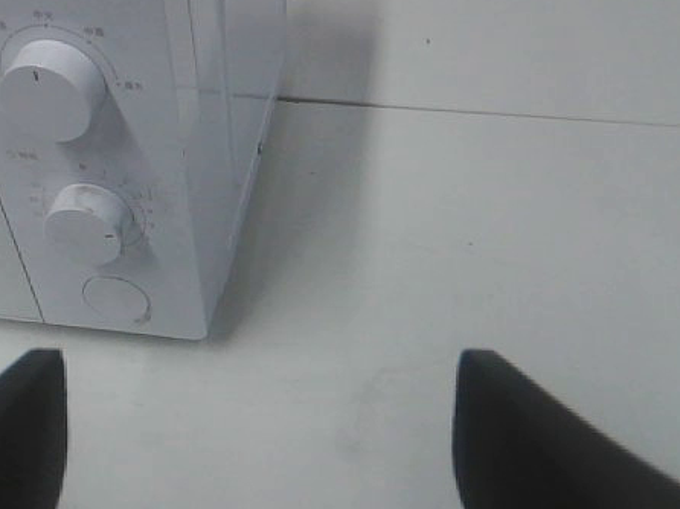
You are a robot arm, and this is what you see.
Q: What is the current distance between the fingertips and the timer knob located at <87, 221>? Use a full sentence.
A: Right now, the timer knob located at <87, 221> is 227 mm from the gripper tips.
Q: TCP to the round button located at <54, 89>, side/vertical/depth components? Use a full sentence.
A: The gripper-frame move from the fingertips to the round button located at <54, 89> is 74 mm to the left, 10 mm up and 183 mm forward.
Q: If the end effector should aim straight at the microwave located at <29, 57>, what in-plane move is needed? Use a full sentence.
A: Depth aside, aligning with the microwave located at <29, 57> needs a move of 83 mm to the left and 22 mm up.
Q: Report the depth value at the microwave located at <29, 57>. Use a full sentence.
A: The camera is separated from the microwave located at <29, 57> by 285 mm.
